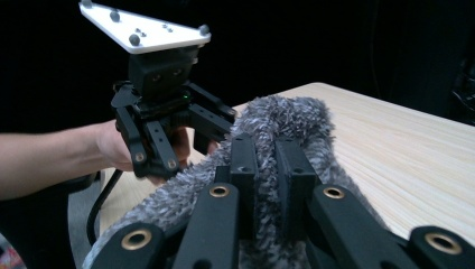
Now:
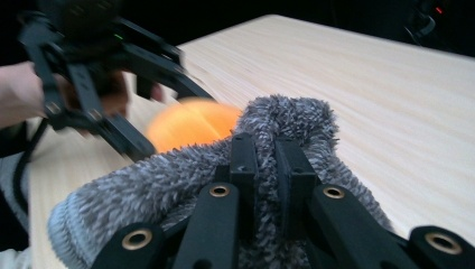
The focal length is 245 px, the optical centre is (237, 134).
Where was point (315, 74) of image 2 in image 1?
[361, 147]
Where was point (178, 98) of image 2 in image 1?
hidden
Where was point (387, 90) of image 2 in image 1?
[439, 171]
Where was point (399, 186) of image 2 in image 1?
out of view
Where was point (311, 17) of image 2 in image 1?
[352, 78]
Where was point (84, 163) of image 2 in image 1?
hidden
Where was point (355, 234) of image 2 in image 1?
on the gripper
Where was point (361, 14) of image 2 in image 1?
[403, 77]
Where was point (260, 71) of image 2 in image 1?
hidden
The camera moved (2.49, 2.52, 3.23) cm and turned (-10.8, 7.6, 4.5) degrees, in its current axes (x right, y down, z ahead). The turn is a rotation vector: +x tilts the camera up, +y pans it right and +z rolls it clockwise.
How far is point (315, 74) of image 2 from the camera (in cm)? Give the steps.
Same point in image 1: (361, 147)
Lens distortion: small
Corrected for the turn = (361, 147) rotated by (10.8, -7.6, -4.5) degrees = (322, 93)
Disparity in y = 93 - 74 = 19 px
Pixels from centre = 93 - 134 = -41 px
Depth = (focal length · move down - pixels from centre · move ahead) / disparity = (245 · 2.52 - (-41) · 3.23) / 19 = (617.4 - (-132.43)) / 19 = 749.83 / 19 = 39.5 cm
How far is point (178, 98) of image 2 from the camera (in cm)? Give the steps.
Same point in image 1: hidden, so can't triangulate
Estimated depth ≈ 20.4 cm
